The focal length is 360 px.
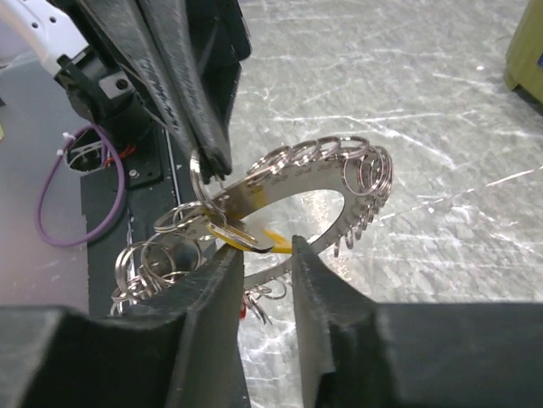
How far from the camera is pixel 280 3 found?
0.653 metres

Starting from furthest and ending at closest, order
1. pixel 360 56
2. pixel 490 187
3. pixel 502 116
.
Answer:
pixel 360 56, pixel 502 116, pixel 490 187

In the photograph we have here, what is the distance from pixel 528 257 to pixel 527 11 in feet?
0.980

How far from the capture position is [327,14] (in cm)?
61.8

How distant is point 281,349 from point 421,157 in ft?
0.949

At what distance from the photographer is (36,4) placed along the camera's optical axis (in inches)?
14.26

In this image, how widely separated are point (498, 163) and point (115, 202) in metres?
0.491

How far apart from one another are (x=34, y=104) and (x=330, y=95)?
488 mm

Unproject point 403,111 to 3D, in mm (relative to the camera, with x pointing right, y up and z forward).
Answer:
(184, 129, 490)

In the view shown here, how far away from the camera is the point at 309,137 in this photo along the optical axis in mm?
489

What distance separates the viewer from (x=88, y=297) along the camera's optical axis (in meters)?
0.413

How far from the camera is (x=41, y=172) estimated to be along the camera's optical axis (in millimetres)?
518

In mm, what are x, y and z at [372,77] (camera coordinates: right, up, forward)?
(153, 191, 529)

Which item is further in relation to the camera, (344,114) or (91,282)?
(344,114)

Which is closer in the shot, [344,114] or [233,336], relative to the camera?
[233,336]

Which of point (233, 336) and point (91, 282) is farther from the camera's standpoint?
point (91, 282)

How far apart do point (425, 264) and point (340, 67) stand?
330mm

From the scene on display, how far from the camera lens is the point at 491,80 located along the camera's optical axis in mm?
496

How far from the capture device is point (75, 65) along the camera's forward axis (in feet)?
1.274

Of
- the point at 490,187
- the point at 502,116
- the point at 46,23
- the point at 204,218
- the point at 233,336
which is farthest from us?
the point at 502,116

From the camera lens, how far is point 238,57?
0.177 m

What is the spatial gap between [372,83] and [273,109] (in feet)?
0.503

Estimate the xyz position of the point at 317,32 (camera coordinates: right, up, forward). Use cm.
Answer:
(7.9, 29.3, 59.7)
